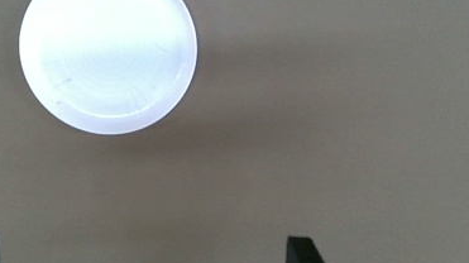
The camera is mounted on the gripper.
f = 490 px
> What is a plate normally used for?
It is normally used for holding or serving food.
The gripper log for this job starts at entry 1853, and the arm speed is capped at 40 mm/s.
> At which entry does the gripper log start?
The gripper log starts at entry 1853.
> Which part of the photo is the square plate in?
Upper left, but it's round.
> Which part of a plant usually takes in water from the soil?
The roots
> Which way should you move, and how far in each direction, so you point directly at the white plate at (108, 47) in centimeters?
Left by 6.2 cm, up by 4.2 cm.
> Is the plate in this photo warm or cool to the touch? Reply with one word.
Unknown
